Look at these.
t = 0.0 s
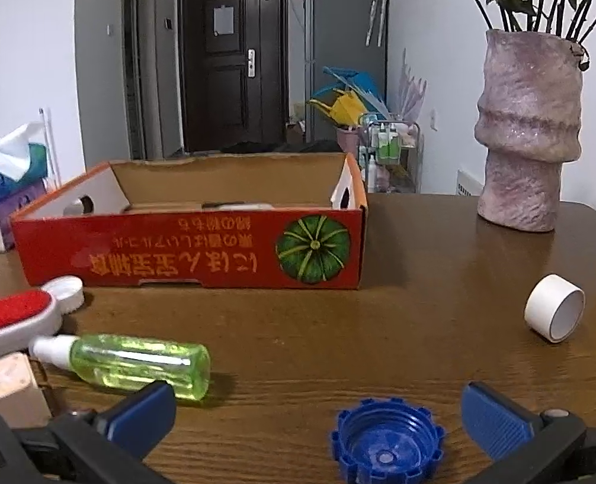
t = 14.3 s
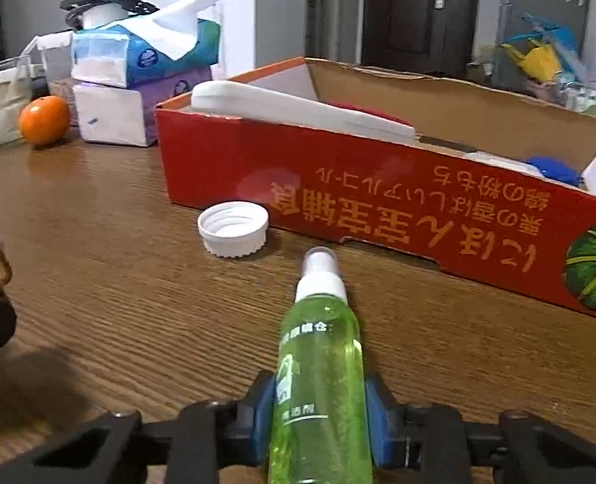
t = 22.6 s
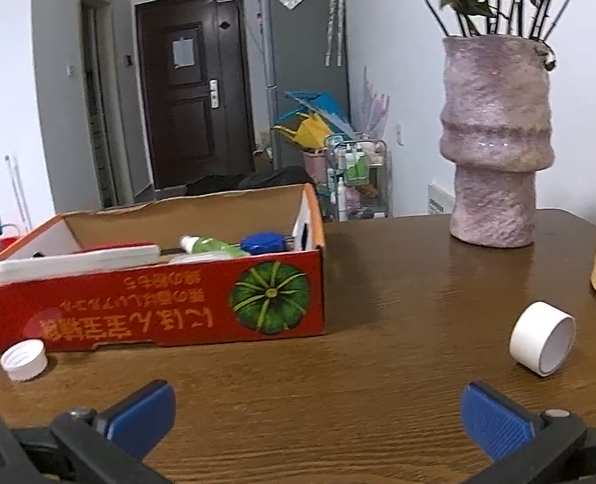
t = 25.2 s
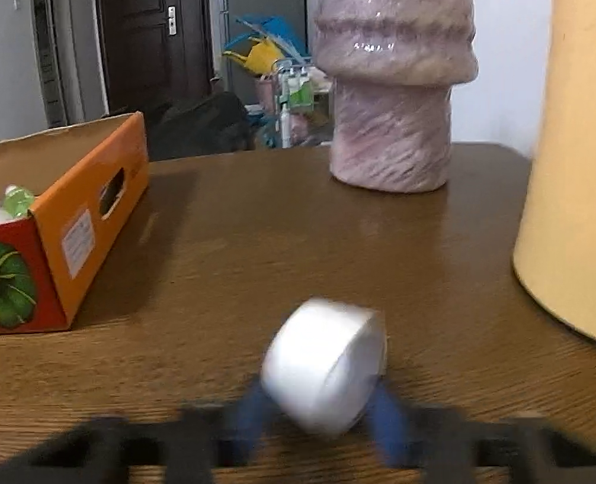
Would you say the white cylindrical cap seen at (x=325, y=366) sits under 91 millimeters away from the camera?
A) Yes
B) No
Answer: B
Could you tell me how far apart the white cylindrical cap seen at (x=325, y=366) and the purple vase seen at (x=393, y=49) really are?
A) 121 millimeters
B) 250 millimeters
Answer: B
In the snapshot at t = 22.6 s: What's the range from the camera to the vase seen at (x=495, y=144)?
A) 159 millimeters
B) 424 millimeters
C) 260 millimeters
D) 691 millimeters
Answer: B
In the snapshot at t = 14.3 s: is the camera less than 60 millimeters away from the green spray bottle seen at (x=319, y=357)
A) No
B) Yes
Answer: A
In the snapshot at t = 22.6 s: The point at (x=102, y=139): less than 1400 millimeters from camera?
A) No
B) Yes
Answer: A
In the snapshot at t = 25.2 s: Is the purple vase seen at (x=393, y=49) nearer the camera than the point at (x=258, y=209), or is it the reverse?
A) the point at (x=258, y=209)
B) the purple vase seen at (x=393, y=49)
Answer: B
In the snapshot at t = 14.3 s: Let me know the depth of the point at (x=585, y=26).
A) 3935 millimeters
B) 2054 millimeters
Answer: B
